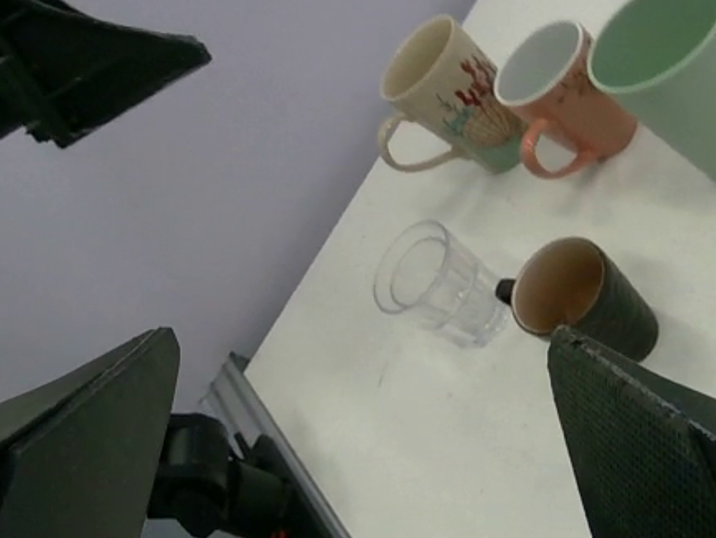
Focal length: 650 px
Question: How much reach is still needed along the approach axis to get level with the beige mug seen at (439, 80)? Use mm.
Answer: 381mm

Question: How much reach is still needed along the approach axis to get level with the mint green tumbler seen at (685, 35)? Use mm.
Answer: 288mm

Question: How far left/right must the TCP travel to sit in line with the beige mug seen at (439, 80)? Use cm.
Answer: 6cm to the right

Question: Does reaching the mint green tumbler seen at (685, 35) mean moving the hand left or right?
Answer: Right

